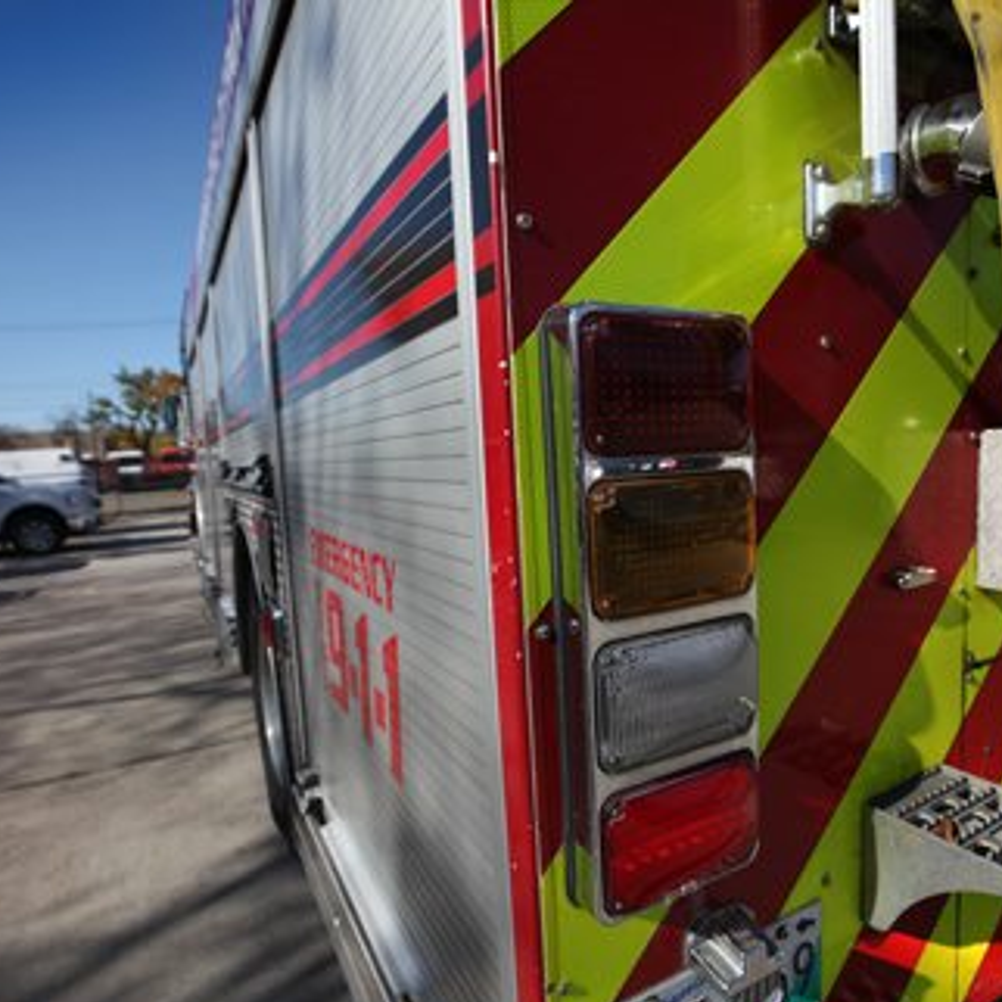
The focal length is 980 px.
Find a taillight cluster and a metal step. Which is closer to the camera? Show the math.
Taillight cluster: at (655, 599), depth ≈ 83.7 cm
Metal step: at (969, 844), depth ≈ 102.2 cm
Comparison: 83.7 < 102.2
Closer: taillight cluster
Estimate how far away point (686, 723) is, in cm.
86.1
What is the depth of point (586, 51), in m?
0.83
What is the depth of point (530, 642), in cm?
83.5
